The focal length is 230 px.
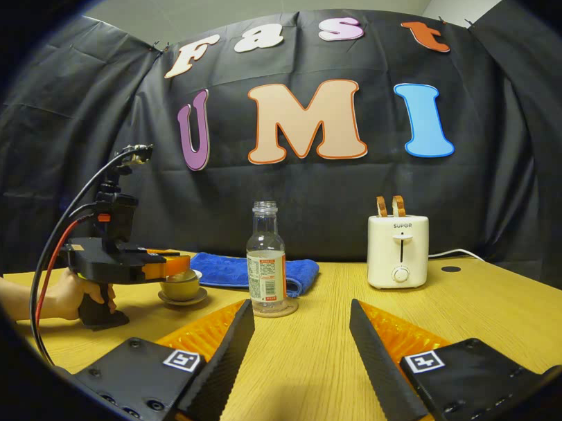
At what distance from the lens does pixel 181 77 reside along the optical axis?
2.682 ft

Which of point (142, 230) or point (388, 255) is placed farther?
point (142, 230)

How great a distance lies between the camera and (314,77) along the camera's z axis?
63.3 cm

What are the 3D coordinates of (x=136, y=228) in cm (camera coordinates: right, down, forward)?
(-68.8, 9.5, 88.8)

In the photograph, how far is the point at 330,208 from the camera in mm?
645

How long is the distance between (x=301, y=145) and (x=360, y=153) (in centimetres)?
18.2

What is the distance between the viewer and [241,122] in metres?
0.711

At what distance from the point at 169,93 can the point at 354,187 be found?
38.26 inches

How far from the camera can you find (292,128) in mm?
646

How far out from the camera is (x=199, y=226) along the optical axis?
0.796 m

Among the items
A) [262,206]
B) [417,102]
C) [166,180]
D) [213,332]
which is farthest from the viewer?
[166,180]

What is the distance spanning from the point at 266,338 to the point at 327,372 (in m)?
0.111

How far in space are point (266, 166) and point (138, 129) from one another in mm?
759

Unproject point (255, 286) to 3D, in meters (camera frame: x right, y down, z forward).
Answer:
(-0.044, 0.140, 0.342)

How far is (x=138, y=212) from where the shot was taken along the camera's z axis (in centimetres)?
88.0

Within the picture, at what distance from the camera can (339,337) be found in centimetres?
25.5

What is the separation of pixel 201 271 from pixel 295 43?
0.979 meters

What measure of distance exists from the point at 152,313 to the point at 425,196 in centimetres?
75.1

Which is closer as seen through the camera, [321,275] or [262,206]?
[262,206]

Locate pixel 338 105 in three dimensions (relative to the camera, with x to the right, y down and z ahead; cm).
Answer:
(17.1, -37.4, 60.5)

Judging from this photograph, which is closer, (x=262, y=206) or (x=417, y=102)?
(x=262, y=206)

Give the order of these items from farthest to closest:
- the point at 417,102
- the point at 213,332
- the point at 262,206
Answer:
the point at 417,102, the point at 262,206, the point at 213,332

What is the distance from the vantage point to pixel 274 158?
672mm
